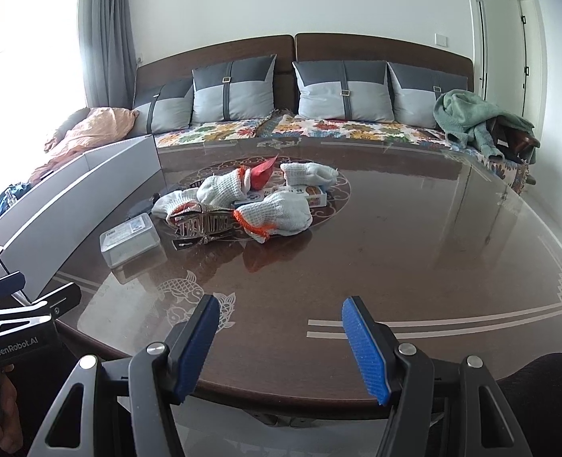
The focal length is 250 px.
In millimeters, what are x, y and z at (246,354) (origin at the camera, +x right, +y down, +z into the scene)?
(-30, 111, 197)

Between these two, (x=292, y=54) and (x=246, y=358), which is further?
(x=292, y=54)

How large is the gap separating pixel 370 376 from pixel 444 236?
0.318 meters

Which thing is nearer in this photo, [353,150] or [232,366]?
[232,366]

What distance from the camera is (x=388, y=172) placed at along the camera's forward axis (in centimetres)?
49.6

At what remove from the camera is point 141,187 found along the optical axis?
0.526m

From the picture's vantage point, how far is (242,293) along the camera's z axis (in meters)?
0.256

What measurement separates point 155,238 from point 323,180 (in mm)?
268

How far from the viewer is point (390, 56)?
119.7cm

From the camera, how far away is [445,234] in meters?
0.310

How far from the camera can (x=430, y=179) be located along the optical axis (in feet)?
1.534

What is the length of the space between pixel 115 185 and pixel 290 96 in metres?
1.320

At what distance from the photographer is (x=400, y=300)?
231 mm

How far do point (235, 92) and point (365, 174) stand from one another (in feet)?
3.982

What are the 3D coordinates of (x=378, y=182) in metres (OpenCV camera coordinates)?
(0.191, -0.091, 0.455)

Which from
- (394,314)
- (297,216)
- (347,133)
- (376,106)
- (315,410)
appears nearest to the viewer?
(315,410)

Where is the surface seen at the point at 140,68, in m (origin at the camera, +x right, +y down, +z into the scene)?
(-1.157, -1.350, 1.487)

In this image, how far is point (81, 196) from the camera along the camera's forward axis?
1.146 feet

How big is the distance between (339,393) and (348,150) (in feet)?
1.905

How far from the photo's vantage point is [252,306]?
241 mm

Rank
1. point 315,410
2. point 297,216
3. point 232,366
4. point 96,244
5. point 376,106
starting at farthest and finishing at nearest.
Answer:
1. point 376,106
2. point 96,244
3. point 297,216
4. point 232,366
5. point 315,410

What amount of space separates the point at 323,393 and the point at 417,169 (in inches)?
20.86
